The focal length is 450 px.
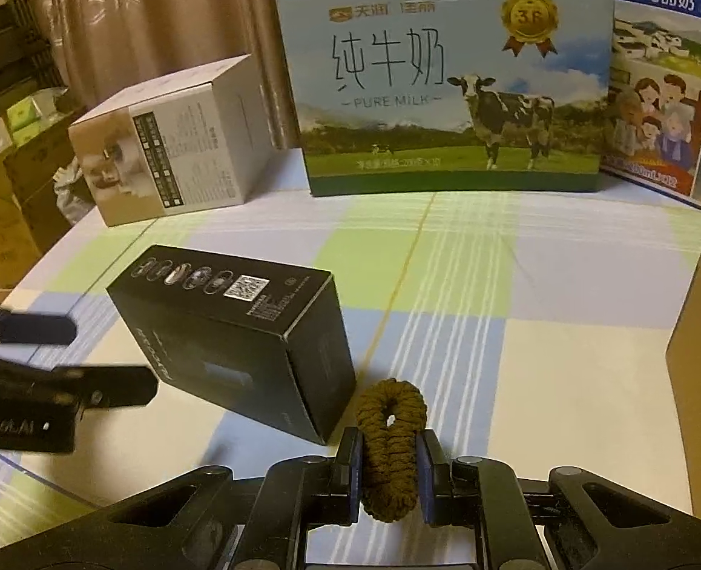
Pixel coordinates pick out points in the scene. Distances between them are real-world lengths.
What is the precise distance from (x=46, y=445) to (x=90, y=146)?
0.400 meters

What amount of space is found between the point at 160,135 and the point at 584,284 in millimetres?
401

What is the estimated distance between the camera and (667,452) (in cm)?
17.8

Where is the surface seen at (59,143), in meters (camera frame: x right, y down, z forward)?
(-0.788, -0.398, 1.000)

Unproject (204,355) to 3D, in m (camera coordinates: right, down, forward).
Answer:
(-0.073, 0.034, 0.216)

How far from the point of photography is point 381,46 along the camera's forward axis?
0.337 m

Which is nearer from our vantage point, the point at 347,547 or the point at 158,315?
the point at 347,547

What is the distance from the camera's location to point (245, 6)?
3.838ft

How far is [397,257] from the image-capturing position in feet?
1.122

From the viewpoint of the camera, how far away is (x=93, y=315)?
0.351 metres

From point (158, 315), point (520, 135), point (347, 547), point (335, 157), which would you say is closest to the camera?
point (347, 547)

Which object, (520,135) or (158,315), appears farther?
(520,135)

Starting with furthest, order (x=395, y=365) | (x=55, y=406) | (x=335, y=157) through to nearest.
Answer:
1. (x=335, y=157)
2. (x=395, y=365)
3. (x=55, y=406)

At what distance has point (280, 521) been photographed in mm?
68

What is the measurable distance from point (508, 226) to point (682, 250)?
0.503 ft

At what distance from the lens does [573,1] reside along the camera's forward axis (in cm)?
27.7

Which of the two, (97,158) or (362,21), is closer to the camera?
(362,21)

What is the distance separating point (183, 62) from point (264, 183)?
1.183 metres

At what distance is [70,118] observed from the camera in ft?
3.404

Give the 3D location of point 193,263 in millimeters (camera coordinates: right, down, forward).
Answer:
(-83, -12, 229)

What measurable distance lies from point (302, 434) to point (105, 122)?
380 millimetres

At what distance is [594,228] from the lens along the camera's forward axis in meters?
0.338

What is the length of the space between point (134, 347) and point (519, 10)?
0.393 metres
